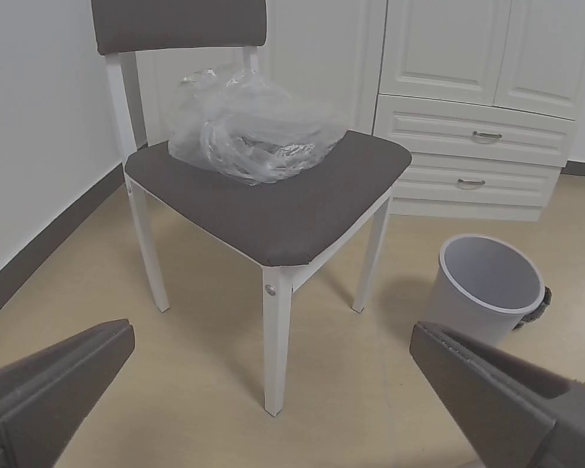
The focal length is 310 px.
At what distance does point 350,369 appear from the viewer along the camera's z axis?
0.657 m

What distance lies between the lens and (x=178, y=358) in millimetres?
645

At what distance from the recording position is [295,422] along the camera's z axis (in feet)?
1.840

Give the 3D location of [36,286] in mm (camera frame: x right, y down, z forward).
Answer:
(-737, 187, 728)

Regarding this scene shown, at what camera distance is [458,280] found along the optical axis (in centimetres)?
71.4

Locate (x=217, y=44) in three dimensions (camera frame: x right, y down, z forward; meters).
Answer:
(-0.149, -0.377, 0.526)

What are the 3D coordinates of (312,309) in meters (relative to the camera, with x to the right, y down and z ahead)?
(0.052, 0.193, 0.787)

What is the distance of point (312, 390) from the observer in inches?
24.29

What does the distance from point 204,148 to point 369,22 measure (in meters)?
0.722

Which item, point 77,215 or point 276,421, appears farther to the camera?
point 77,215

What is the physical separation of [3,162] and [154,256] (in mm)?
529

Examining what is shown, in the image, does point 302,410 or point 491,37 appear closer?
point 302,410

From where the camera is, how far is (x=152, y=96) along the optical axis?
0.901m

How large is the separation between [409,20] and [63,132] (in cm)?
115.9

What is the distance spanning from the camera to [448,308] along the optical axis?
0.576 meters

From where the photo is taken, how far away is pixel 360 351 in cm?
69.3

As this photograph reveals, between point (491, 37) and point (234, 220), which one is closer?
point (234, 220)

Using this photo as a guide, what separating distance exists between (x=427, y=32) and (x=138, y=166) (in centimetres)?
85.7

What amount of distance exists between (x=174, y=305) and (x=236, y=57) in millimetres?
740

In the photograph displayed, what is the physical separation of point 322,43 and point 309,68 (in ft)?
0.275

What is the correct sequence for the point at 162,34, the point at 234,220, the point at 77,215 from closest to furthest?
the point at 234,220 → the point at 162,34 → the point at 77,215

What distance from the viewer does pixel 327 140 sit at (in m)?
0.452

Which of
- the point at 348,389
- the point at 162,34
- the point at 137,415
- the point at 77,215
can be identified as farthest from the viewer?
the point at 77,215
